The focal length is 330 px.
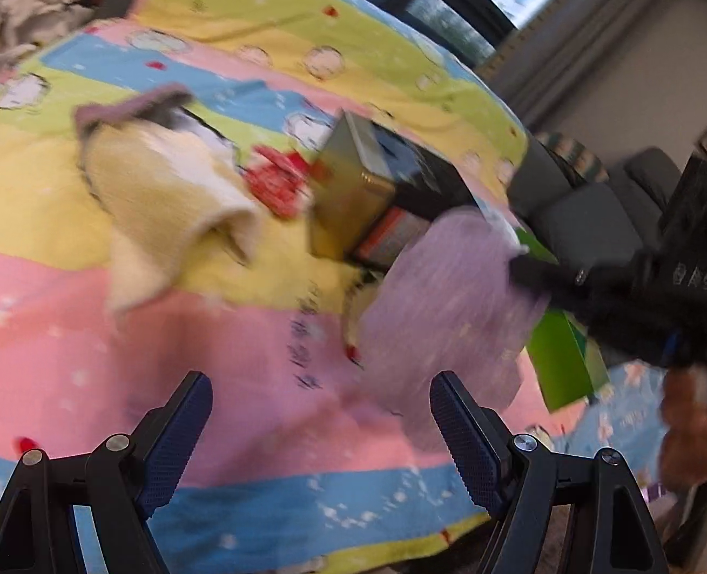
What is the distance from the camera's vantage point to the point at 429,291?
167mm

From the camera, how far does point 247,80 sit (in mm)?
385

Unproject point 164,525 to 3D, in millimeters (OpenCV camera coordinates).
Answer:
(-86, 115, 109)

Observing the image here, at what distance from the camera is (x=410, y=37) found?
1.884 feet

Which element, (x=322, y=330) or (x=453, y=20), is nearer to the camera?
(x=322, y=330)

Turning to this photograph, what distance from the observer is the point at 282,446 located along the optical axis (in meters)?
0.17

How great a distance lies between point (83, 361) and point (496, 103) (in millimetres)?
929

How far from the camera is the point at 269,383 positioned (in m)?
0.19

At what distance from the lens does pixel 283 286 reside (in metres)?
0.25

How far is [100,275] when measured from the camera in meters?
0.16

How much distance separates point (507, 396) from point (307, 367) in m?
0.13

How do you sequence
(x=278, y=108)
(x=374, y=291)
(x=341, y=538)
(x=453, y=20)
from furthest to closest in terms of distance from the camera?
1. (x=453, y=20)
2. (x=278, y=108)
3. (x=374, y=291)
4. (x=341, y=538)

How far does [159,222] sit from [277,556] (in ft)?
0.62

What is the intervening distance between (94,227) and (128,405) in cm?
12.3

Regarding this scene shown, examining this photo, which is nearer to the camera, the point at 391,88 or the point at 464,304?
the point at 464,304

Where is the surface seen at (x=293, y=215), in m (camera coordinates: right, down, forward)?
(-0.050, -0.060, 0.268)

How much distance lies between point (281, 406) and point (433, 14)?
152.2 centimetres

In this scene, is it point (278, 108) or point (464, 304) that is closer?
point (464, 304)

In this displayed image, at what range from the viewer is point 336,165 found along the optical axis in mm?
268

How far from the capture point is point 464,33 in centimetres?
111.3

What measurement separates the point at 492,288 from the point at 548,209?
1019mm

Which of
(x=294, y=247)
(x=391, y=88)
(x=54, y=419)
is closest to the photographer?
(x=54, y=419)

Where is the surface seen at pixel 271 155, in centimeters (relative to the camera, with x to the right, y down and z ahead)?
(-6.5, -10.8, 25.2)
